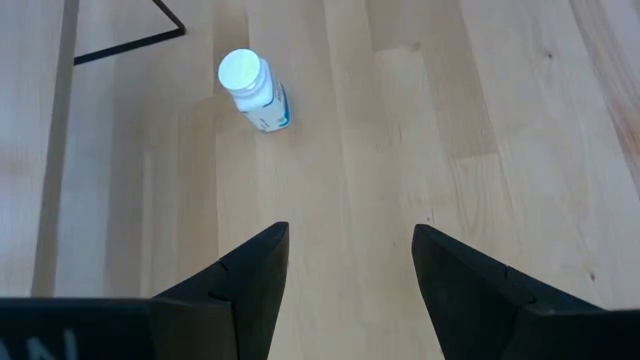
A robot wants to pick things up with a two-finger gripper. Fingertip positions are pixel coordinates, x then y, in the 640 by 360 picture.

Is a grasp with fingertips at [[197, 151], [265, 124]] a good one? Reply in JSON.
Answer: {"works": false, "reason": "misses"}

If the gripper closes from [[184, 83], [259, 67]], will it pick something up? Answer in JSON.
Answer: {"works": false, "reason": "finger_hits_object"}

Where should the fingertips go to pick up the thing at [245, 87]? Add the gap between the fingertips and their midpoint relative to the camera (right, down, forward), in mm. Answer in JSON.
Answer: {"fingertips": [[227, 113], [283, 64]], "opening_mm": 70, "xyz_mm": [-63, -88, 301]}

